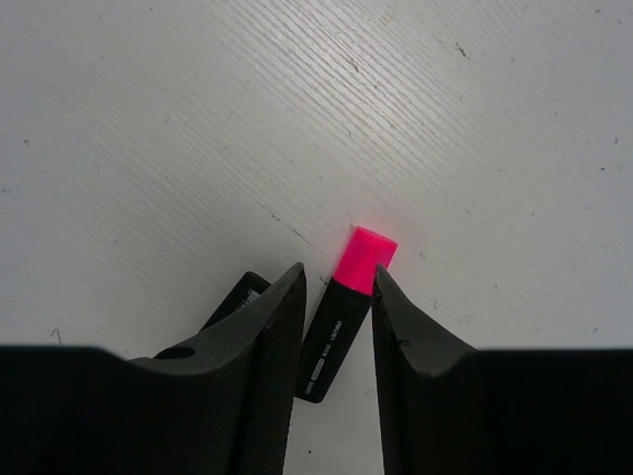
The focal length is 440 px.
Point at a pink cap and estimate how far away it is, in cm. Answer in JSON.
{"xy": [364, 258], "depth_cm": 24.3}
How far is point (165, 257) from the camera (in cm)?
24.2
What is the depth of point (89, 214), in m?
0.234
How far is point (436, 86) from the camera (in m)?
0.246
